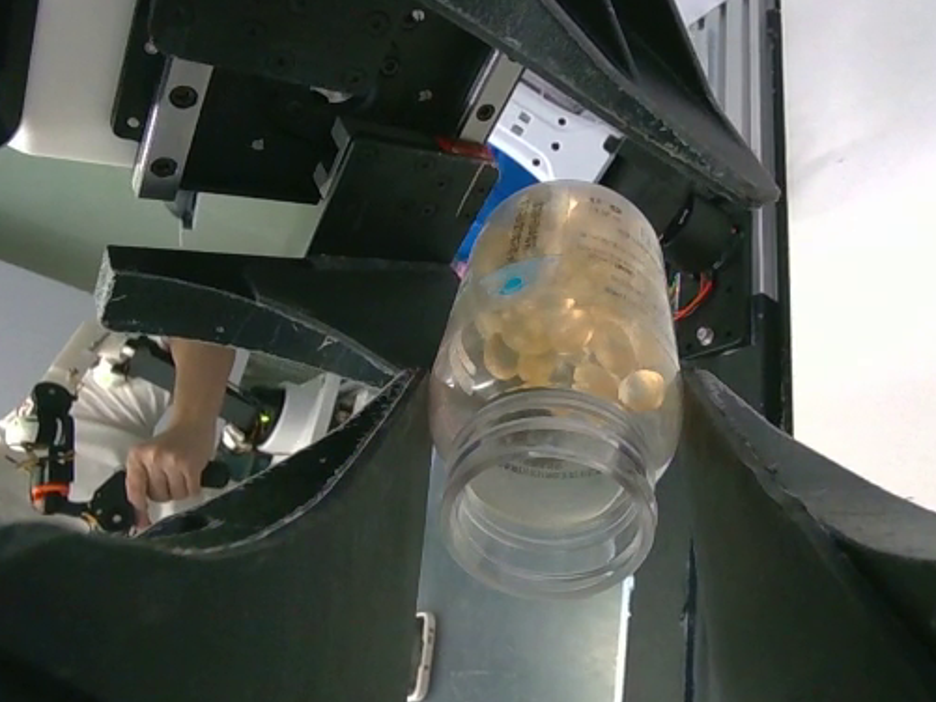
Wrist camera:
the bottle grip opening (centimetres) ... 5
